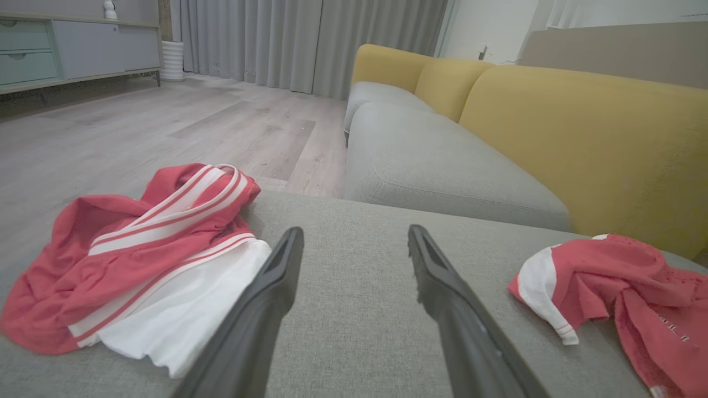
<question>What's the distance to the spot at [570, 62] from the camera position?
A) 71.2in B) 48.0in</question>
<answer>B) 48.0in</answer>
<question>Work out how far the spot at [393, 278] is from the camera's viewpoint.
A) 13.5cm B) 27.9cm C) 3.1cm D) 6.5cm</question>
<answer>B) 27.9cm</answer>
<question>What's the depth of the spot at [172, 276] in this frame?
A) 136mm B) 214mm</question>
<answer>B) 214mm</answer>
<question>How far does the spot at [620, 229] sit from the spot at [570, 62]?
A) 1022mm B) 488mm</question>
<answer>A) 1022mm</answer>
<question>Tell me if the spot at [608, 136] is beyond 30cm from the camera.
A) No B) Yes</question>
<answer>B) Yes</answer>
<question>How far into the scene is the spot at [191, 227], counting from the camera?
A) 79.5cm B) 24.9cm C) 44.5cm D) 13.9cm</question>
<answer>B) 24.9cm</answer>
